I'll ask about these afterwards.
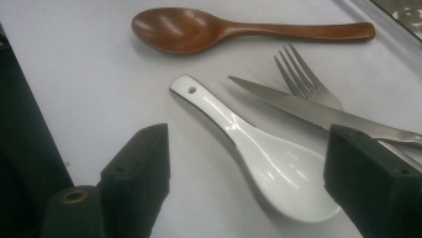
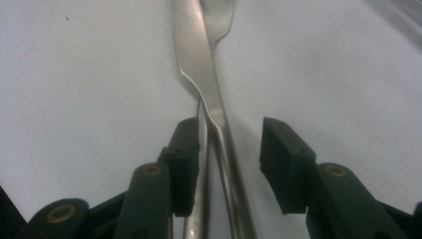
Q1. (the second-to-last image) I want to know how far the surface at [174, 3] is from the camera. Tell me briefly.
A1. Around 9.0 inches.

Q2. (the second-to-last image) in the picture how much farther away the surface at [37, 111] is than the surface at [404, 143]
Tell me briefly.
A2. Around 1.8 inches deeper.

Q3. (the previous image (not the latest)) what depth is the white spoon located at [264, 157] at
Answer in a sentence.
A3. The white spoon located at [264, 157] sits about 6.5 inches away.

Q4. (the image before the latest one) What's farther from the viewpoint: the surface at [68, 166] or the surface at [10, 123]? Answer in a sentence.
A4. The surface at [10, 123], it's more distant.

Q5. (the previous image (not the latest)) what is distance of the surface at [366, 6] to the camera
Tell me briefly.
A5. Close to 8.5 inches.

